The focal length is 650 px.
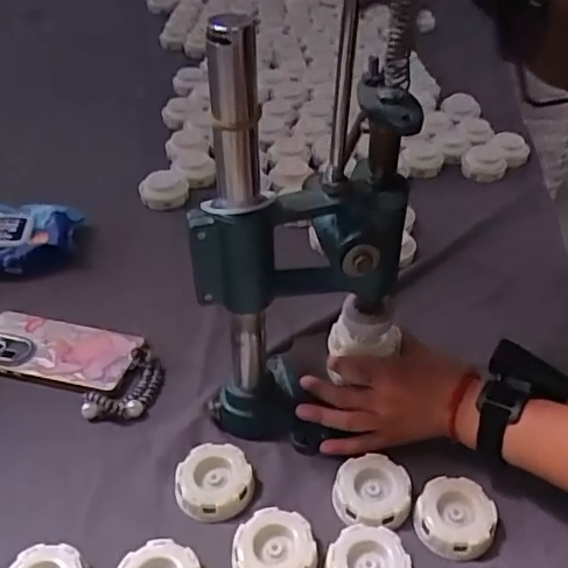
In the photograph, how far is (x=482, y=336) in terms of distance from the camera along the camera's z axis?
70.4 centimetres

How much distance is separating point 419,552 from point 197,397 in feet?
0.836

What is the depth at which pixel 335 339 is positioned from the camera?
58.1 centimetres

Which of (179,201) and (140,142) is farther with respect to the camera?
(140,142)

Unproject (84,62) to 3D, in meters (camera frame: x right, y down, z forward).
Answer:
(-0.334, -0.372, 1.114)

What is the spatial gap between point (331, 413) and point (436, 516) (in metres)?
0.119

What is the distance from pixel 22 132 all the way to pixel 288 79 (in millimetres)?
591

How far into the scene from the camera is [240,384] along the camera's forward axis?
575 millimetres

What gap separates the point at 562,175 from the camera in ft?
6.692

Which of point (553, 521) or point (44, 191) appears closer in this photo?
point (553, 521)

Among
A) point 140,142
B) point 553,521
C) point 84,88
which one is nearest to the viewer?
point 553,521

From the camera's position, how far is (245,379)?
0.570 m

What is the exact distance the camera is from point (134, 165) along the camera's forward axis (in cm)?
146.4

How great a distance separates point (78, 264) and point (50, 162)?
72.9cm

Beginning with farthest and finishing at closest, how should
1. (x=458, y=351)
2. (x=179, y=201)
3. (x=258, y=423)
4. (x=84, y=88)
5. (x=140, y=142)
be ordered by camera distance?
1. (x=140, y=142)
2. (x=84, y=88)
3. (x=179, y=201)
4. (x=458, y=351)
5. (x=258, y=423)

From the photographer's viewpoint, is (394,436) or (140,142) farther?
(140,142)

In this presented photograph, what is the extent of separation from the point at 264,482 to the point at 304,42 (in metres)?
0.912

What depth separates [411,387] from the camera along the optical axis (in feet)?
1.800

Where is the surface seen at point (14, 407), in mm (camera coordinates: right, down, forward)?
(-254, 117, 628)

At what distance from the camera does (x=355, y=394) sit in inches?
21.75

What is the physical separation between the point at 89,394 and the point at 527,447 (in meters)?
0.388

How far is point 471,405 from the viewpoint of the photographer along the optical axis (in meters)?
0.532

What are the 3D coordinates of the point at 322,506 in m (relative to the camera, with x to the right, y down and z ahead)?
(0.032, 0.183, 0.531)
